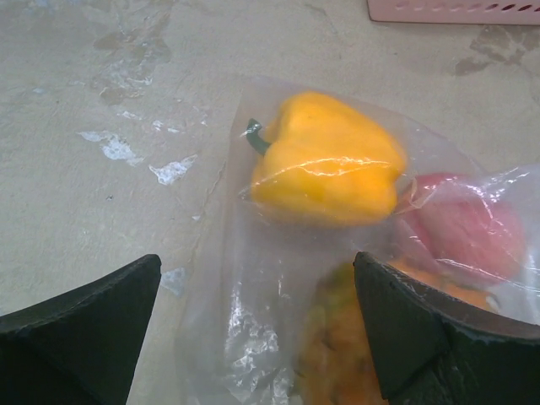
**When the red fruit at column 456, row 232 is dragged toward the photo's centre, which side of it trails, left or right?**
right

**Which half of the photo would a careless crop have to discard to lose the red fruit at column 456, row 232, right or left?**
right

